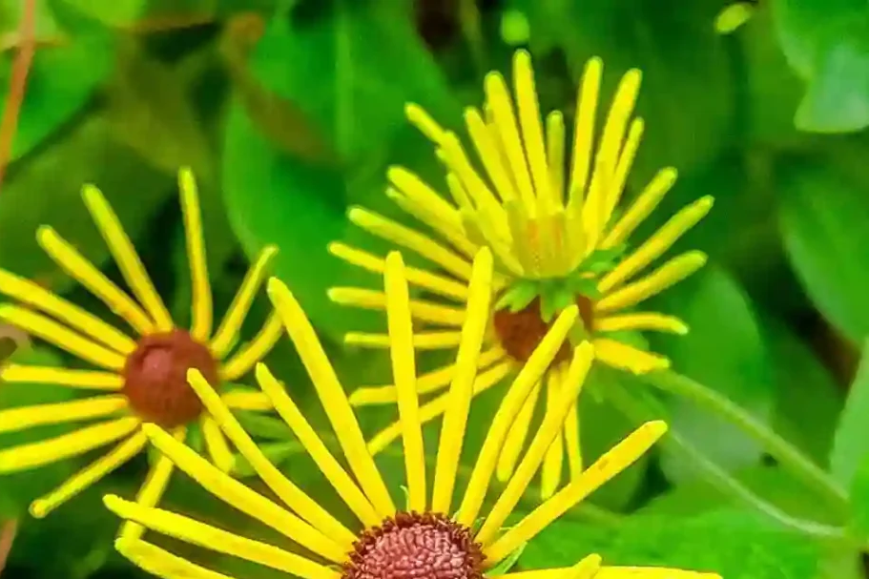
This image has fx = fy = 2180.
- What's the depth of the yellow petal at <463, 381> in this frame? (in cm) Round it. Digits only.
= 22
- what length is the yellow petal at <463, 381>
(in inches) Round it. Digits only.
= 1
